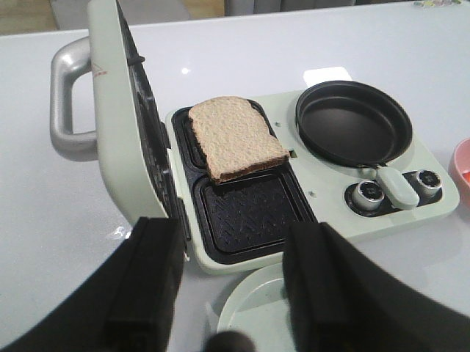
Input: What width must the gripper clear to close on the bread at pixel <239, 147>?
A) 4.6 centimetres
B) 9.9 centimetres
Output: B
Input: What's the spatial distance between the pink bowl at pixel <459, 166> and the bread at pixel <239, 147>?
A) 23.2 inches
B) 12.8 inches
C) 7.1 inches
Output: B
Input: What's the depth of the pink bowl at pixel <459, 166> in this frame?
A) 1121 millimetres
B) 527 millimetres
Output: B
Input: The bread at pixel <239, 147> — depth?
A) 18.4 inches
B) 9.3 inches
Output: A
